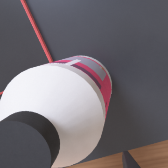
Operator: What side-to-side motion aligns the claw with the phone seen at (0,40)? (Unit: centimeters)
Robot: left 8.3
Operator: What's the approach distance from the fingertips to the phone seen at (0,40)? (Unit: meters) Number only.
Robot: 0.117
